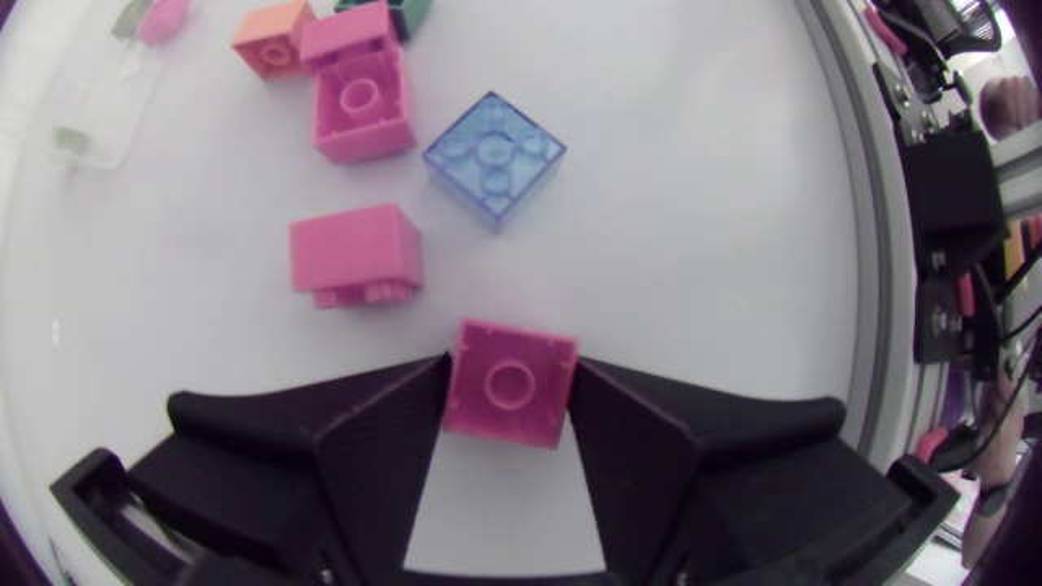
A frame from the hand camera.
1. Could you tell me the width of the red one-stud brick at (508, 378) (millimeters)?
30
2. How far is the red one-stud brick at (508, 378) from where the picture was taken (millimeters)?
91
